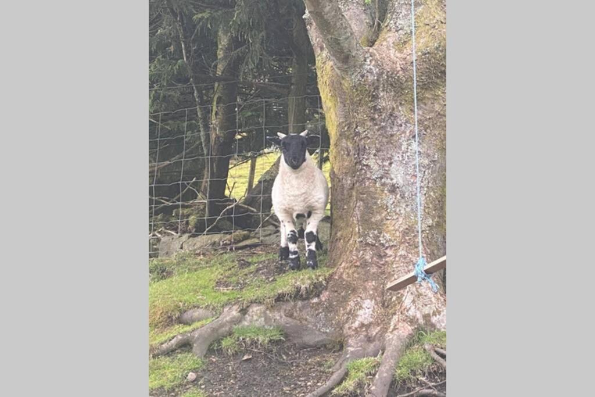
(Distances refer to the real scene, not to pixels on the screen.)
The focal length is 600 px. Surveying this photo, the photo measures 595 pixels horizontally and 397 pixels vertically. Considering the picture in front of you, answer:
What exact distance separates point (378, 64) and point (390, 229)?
1438 millimetres

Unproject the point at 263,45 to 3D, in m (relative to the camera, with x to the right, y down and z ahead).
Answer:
(-0.43, -1.94, 7.59)

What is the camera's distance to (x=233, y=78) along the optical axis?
7.96m

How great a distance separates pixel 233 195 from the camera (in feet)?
26.8

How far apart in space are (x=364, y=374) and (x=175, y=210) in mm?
4378

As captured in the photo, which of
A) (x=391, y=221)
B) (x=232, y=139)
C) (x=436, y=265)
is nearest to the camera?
(x=436, y=265)

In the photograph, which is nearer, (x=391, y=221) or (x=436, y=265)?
(x=436, y=265)

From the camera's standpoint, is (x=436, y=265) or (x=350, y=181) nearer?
(x=436, y=265)

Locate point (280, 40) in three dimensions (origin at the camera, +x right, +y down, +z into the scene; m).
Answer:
(-0.21, -2.00, 7.60)

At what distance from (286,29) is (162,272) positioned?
336 centimetres

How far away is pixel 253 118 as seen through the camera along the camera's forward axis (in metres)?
8.00

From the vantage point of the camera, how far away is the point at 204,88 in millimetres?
8141

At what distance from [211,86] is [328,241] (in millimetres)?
2927

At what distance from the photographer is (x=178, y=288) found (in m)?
6.19

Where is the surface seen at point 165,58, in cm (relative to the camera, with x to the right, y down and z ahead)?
(-176, -187, 798)

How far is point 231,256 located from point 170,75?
272cm

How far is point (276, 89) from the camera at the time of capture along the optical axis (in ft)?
25.7

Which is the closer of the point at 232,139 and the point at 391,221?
the point at 391,221

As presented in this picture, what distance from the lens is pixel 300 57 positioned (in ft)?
25.1

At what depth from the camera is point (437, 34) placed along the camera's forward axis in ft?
17.9

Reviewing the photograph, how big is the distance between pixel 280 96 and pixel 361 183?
2925mm

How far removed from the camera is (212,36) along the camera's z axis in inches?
316

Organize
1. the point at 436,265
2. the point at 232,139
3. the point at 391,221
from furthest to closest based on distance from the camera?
1. the point at 232,139
2. the point at 391,221
3. the point at 436,265
